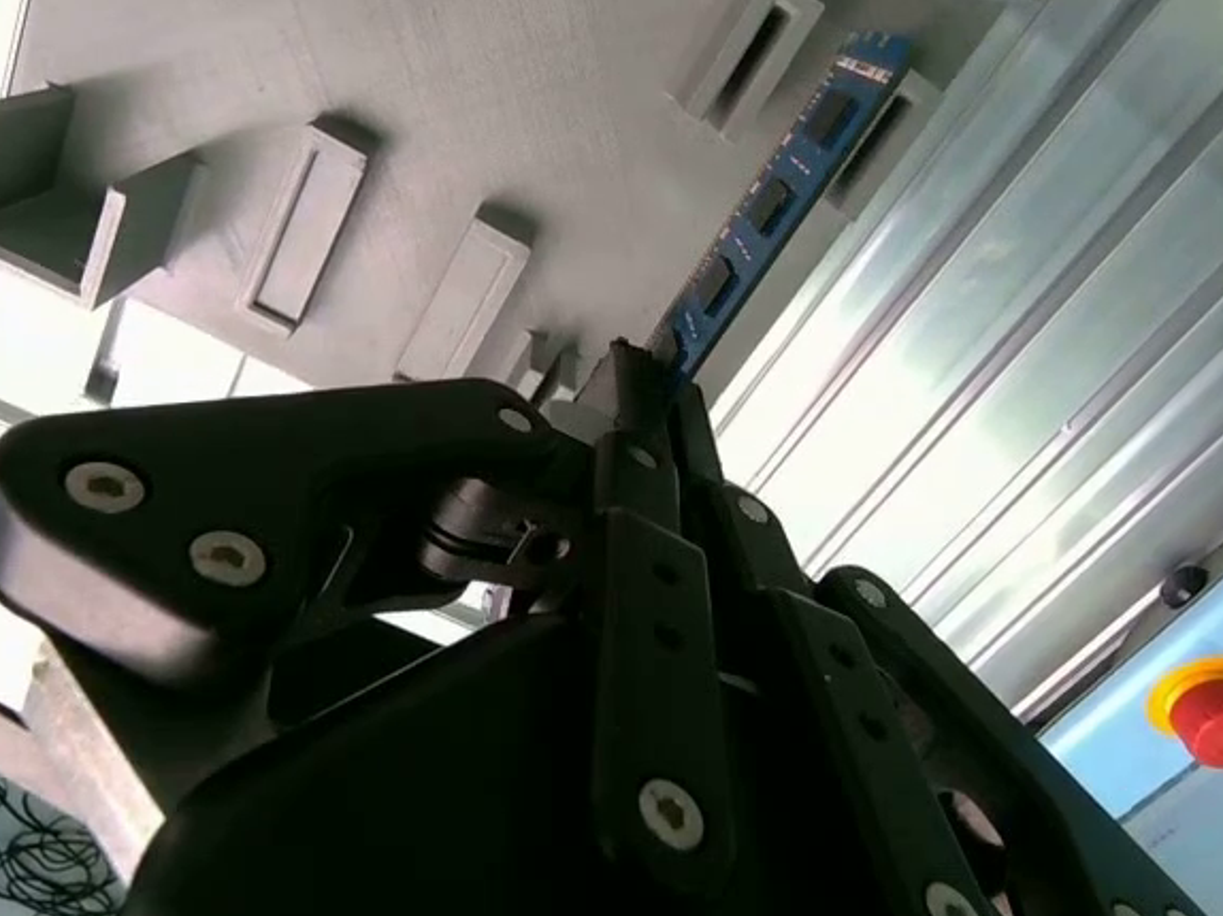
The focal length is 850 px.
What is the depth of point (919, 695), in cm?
11.0
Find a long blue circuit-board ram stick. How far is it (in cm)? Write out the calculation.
Position in the image: (863, 77)
Edges: (669, 369), (892, 34)
Apparent span = √((892 - 669)² + (369 - 34)²) = 402 px
True span ≈ 6.6 cm
Distance from the camera = focal length · true span / apparent span = 850 · 6.6 / 402 = 14.0 cm
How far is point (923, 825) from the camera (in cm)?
7.6
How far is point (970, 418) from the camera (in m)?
0.269
